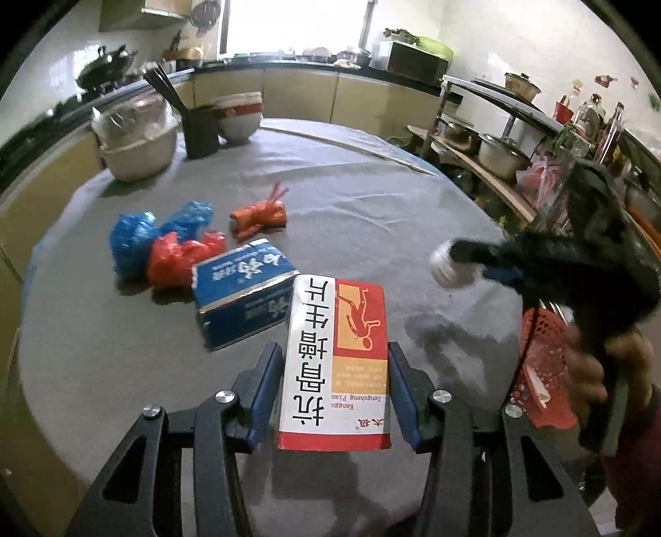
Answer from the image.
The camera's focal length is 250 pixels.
### How much distance separates the camera from the spot at pixel (501, 361)?
22.8 cm.

### I'd like to know which is nearer the camera: the spot at pixel (398, 326) or the spot at pixel (372, 400).
The spot at pixel (372, 400).

### Find the depth of the spot at pixel (141, 144).
29.5 cm.

